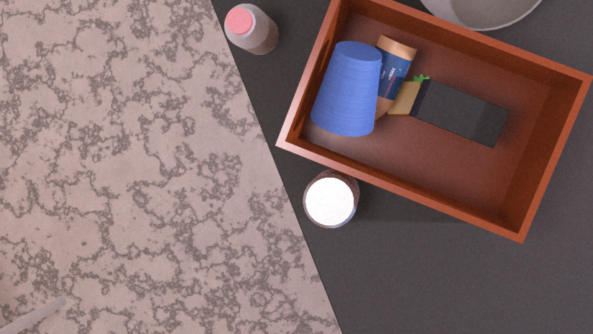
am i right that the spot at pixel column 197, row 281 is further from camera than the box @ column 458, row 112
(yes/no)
yes
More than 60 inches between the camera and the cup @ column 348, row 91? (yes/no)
no
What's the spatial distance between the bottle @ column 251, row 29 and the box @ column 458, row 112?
10.3 inches
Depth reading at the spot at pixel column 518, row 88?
41.1 inches
